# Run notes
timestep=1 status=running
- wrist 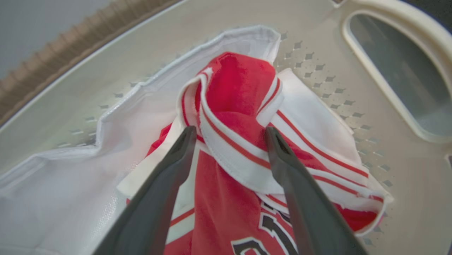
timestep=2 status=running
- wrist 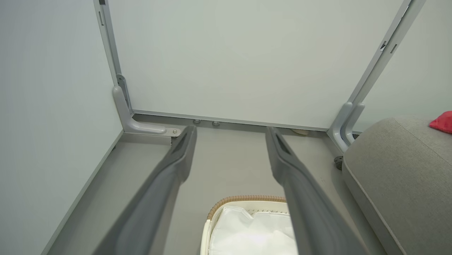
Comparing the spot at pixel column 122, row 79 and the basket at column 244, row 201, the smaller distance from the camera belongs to the basket at column 244, row 201.
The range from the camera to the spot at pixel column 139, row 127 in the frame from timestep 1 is 14.6 cm.
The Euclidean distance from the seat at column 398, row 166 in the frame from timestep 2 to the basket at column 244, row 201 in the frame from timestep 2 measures 41.9 cm.
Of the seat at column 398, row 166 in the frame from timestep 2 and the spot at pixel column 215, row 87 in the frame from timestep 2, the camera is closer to the seat at column 398, row 166 in the frame from timestep 2.
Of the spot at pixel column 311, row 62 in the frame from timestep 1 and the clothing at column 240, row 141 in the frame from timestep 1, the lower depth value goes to the clothing at column 240, row 141 in the frame from timestep 1.
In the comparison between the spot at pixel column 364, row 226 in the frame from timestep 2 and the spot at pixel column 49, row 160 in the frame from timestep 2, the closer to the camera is the spot at pixel column 49, row 160 in the frame from timestep 2.
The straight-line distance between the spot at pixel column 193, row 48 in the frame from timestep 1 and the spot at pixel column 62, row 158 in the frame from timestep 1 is 11.7 cm.
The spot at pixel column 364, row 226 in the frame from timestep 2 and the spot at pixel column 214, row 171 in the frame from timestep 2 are 53.8 cm apart.
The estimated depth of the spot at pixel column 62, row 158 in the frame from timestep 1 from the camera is 11.0 cm.
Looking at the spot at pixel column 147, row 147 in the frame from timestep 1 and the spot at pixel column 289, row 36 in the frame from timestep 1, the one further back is the spot at pixel column 147, row 147 in the frame from timestep 1.
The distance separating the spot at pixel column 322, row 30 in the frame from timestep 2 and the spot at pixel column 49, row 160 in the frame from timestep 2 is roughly 83.6 cm.
